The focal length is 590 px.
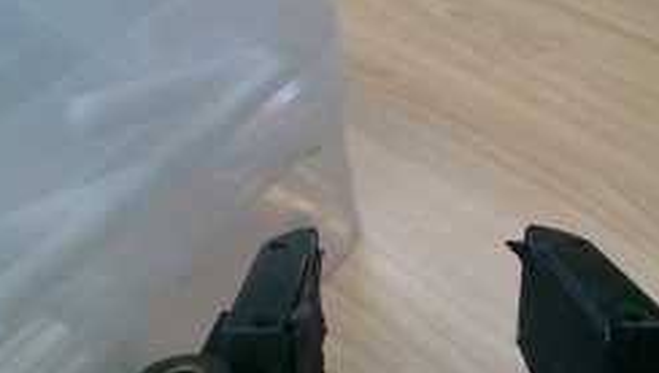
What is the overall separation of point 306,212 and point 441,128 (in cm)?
11.6

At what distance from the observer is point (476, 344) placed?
236 millimetres

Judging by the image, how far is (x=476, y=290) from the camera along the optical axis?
0.250 metres

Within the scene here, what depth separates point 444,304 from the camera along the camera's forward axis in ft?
0.818

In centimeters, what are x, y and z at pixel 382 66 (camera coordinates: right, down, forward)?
(3.1, -6.8, 33.9)

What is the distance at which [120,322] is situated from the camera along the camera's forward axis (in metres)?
0.161

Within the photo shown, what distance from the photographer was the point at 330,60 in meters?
0.189

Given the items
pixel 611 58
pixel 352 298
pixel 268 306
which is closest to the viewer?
pixel 268 306

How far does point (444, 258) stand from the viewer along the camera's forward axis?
10.32 inches

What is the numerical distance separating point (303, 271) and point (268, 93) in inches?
3.70

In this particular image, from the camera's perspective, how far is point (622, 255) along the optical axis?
250 millimetres

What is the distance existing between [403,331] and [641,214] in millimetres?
123

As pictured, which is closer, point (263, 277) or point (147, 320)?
point (263, 277)

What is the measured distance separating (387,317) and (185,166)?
4.90 inches

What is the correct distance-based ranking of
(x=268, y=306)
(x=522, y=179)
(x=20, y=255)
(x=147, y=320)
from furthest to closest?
(x=522, y=179), (x=147, y=320), (x=20, y=255), (x=268, y=306)

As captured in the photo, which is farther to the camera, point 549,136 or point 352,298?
point 549,136

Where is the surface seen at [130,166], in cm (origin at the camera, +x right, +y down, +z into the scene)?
(-5.0, -0.5, 15.4)

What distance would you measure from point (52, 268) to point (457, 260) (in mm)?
171

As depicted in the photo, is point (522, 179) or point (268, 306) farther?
point (522, 179)

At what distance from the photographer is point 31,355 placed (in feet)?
0.476

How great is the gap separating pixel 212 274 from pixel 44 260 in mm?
54

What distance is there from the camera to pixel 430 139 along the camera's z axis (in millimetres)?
303

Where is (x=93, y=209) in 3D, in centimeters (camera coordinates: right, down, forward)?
(-5.8, 0.6, 14.8)
